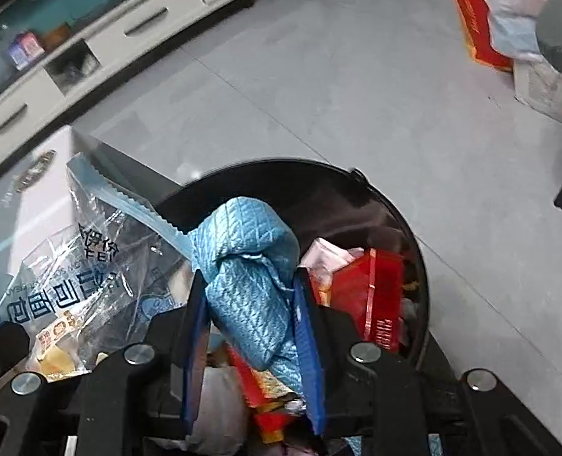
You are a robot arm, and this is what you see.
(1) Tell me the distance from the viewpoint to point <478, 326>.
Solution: 54cm
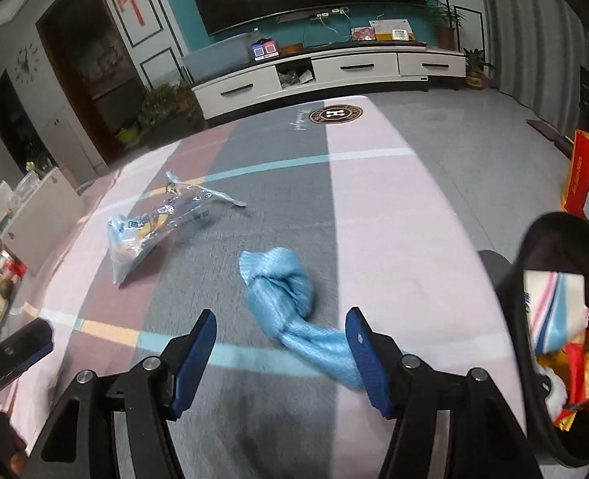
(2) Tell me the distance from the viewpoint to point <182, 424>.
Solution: 11cm
